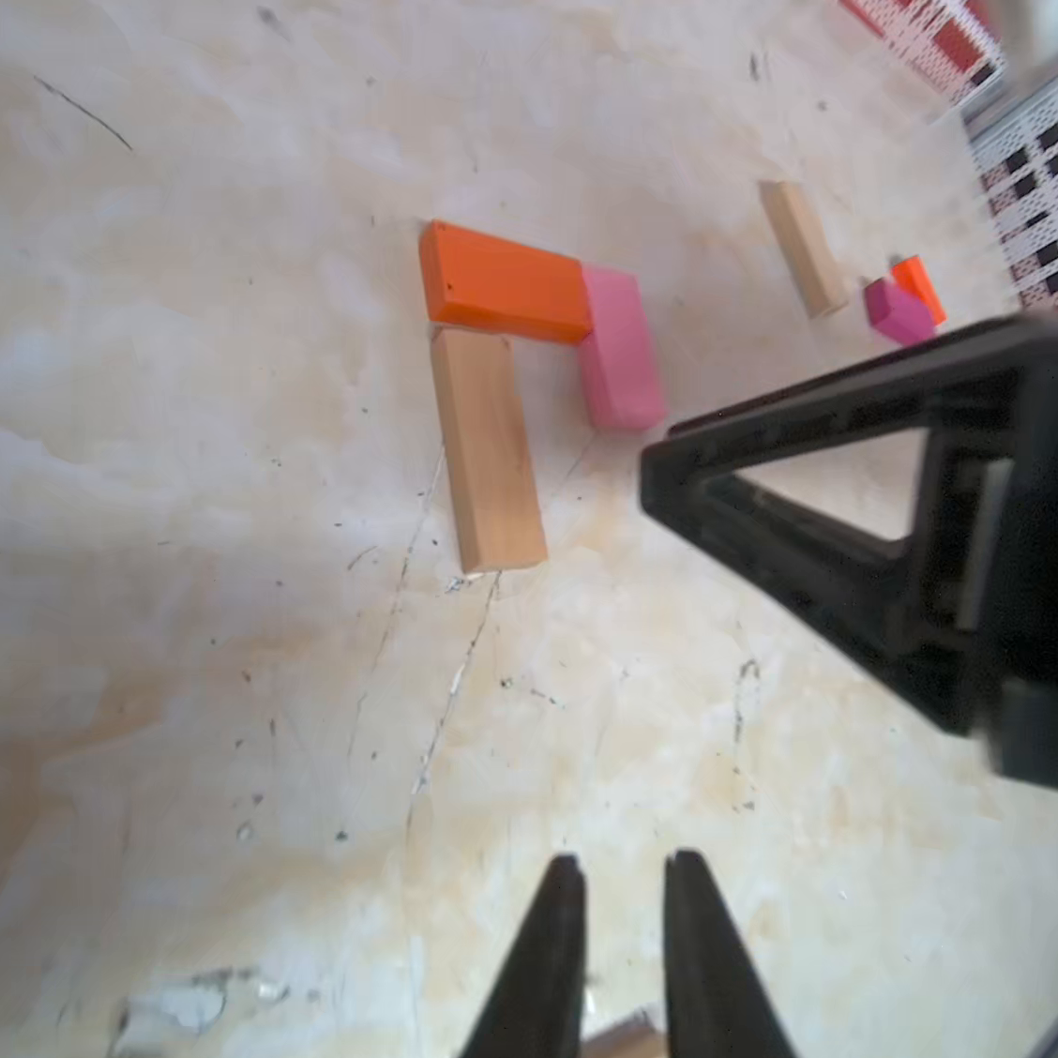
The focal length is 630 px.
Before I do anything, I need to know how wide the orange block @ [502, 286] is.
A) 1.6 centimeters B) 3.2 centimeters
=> B) 3.2 centimeters
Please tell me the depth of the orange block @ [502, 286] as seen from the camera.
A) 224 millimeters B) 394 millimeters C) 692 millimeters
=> A) 224 millimeters
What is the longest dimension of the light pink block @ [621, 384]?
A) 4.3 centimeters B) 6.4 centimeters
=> B) 6.4 centimeters
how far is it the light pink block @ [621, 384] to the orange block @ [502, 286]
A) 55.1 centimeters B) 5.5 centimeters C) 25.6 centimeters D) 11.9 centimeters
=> B) 5.5 centimeters
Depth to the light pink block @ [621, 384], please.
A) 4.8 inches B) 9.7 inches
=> B) 9.7 inches
